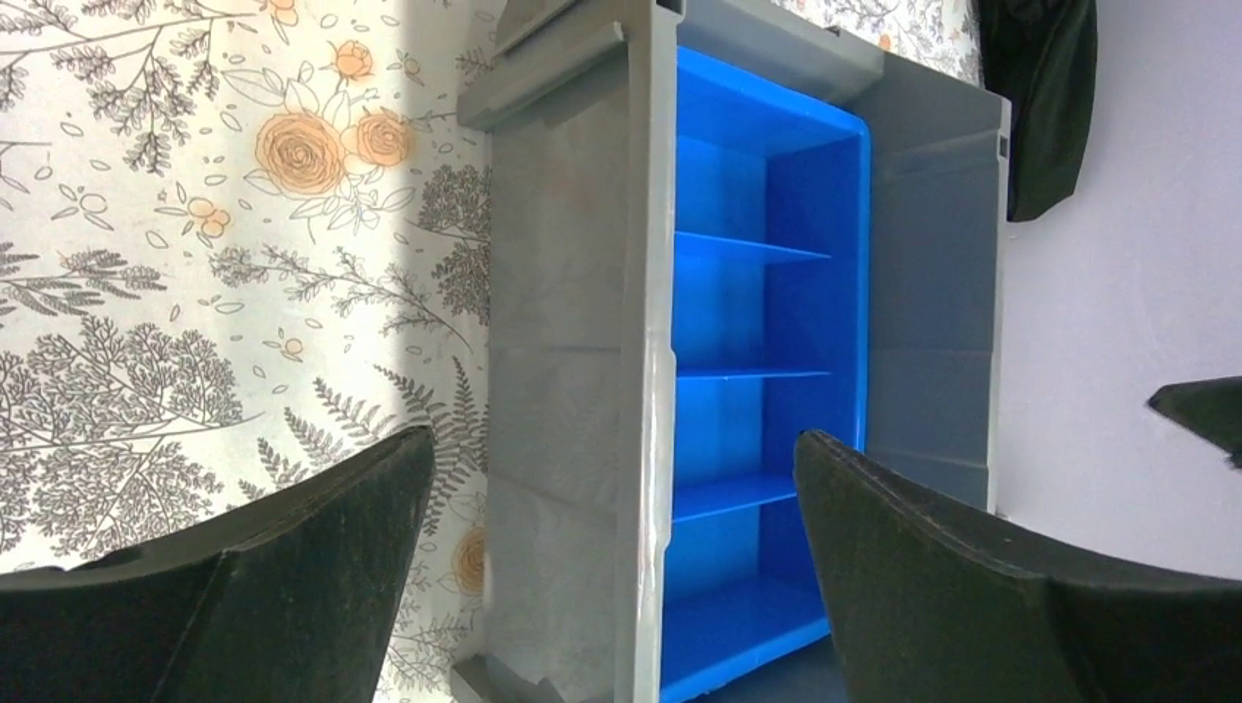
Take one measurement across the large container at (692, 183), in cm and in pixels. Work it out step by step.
Real size ~ 30.7 cm
Edge pixels: (489, 350), (994, 354)
Apparent size = sqrt((994 - 489)**2 + (354 - 350)**2) = 505 px
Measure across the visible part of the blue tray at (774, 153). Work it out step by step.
Real size ~ 35.0 cm
Edge pixels: (760, 665), (776, 85)
Apparent size = sqrt((776 - 760)**2 + (665 - 85)**2) = 580 px
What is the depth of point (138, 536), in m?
0.27
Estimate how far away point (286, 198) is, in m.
0.30
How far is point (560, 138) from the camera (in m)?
0.28
